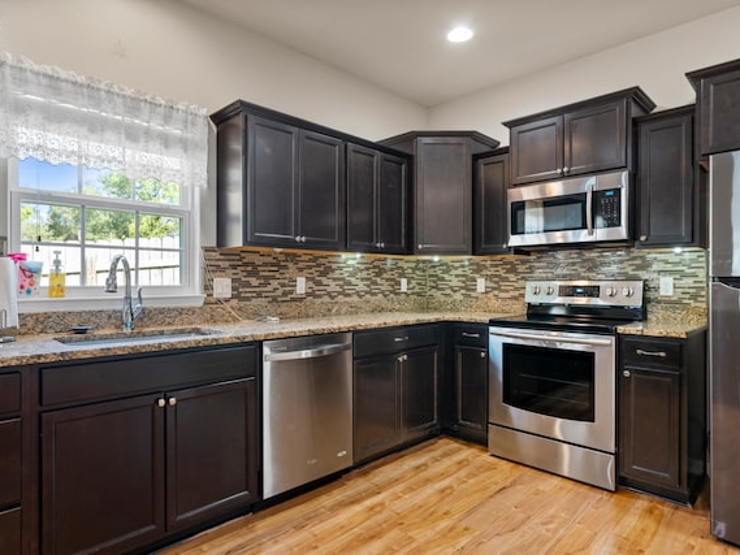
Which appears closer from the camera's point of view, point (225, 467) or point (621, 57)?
point (225, 467)

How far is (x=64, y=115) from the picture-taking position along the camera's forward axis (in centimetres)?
225

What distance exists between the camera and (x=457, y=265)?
4.14 meters

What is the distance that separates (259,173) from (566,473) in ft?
8.43

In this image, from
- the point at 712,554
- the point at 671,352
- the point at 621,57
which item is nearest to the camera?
the point at 712,554

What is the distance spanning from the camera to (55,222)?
2336 mm

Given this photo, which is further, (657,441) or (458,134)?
(458,134)

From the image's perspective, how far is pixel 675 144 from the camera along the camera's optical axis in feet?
9.13

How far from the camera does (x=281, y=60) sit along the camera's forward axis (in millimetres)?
3241

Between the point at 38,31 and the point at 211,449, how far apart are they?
7.18 feet

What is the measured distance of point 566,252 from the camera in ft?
11.4

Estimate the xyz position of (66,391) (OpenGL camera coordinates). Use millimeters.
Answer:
(-1156, -437, -1723)

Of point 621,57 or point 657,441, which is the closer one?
point 657,441

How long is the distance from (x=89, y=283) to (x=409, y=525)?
2075 mm

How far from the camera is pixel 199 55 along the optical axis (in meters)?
2.80

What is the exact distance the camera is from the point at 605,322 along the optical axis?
2937mm

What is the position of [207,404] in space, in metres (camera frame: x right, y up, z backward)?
(-0.76, -0.60, -2.13)

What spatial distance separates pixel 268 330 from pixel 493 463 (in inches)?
68.6

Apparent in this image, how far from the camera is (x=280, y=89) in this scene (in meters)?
3.24

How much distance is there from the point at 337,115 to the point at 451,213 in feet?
3.92

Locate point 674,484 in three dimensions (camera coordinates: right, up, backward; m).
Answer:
(1.60, -1.09, -2.47)

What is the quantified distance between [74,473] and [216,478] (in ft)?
2.03

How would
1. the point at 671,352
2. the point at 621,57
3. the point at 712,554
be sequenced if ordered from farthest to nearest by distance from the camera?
the point at 621,57, the point at 671,352, the point at 712,554
